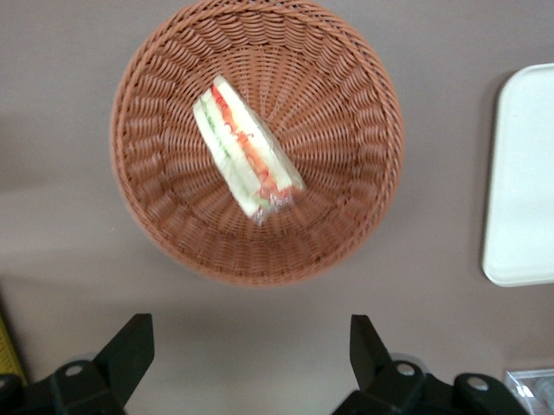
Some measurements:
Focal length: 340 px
What is the Euclidean distance from the gripper fingertips to the basket at (300, 67)? Approx. 276 mm.
